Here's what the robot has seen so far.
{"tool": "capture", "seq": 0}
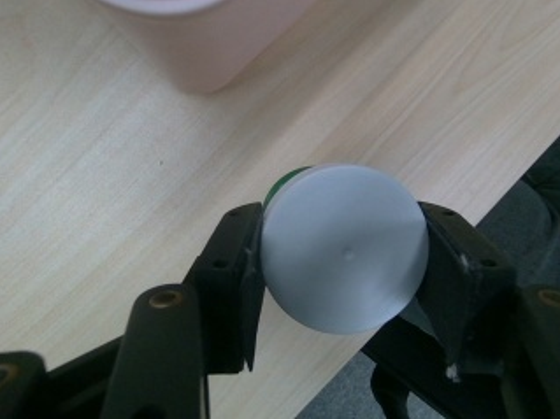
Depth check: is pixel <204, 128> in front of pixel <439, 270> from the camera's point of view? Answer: No
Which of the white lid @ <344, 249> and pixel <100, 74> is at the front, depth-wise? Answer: white lid @ <344, 249>
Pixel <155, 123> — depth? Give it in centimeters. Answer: 20.0
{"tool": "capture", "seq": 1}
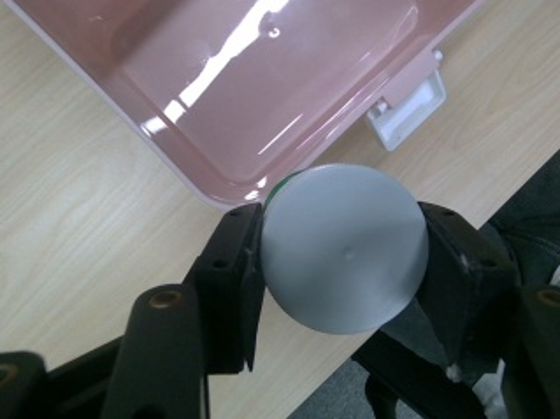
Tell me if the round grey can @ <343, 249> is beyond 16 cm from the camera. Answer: No
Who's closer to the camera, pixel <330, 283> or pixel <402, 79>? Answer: pixel <330, 283>
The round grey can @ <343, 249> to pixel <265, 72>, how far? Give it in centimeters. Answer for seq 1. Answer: 23.1
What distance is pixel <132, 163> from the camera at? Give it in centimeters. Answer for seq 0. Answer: 20.1
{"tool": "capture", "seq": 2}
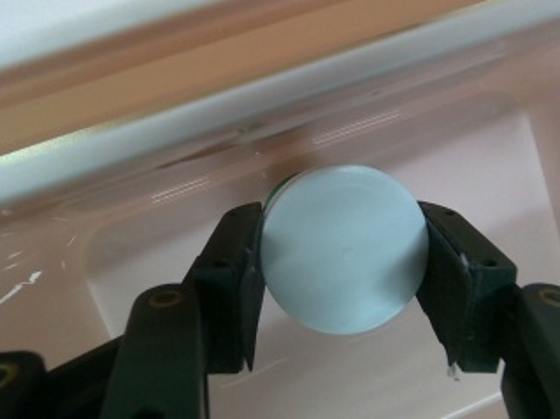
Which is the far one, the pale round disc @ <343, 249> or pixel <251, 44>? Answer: pixel <251, 44>
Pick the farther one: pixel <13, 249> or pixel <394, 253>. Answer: pixel <13, 249>
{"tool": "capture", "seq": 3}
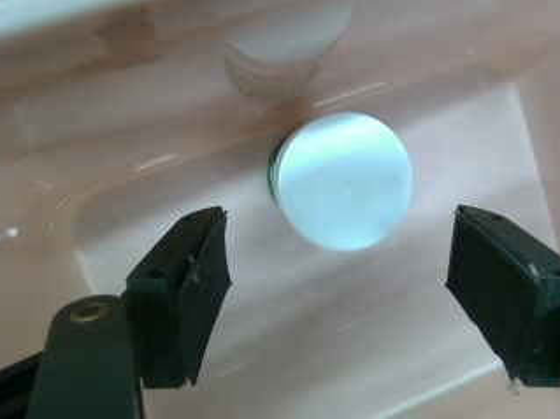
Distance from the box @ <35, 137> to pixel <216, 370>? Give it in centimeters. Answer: 11.9
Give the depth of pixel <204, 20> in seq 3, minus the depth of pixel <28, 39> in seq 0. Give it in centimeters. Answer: -3.8
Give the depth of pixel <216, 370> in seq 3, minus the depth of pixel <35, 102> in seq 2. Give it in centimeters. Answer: 2.6
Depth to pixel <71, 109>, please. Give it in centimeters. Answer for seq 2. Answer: 14.5
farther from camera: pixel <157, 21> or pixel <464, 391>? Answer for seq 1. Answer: pixel <464, 391>
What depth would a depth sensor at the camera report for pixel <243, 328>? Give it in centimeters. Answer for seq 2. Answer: 7.6
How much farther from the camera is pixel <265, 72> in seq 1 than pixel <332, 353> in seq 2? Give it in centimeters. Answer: 11.8
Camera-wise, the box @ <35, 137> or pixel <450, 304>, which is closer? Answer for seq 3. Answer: box @ <35, 137>
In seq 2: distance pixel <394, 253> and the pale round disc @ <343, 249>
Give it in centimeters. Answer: 1.2
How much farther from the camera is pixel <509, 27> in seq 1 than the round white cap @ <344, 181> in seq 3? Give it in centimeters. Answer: 19.6
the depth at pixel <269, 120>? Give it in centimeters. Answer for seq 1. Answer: 29.4
